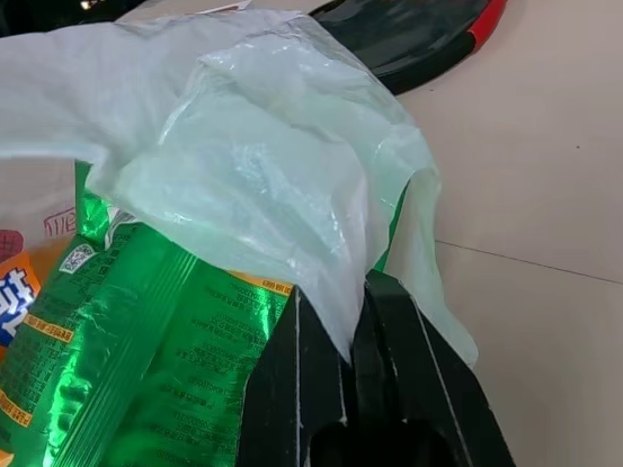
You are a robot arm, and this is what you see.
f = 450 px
Measured from the camera, pixel [292, 113] is 115 mm away.
The depth of pixel [421, 100] is 313 mm.
The range from the camera to pixel [59, 292] is 114 mm.
Seen from the camera, pixel [437, 95] lies at a depth of 312 mm.
Between pixel [171, 102] and pixel [99, 380], the one that comes first in depth is pixel [99, 380].
In camera coordinates, pixel [400, 161] has a depth of 115 mm.
From pixel [437, 95] to pixel [421, 100] it is 11 mm.
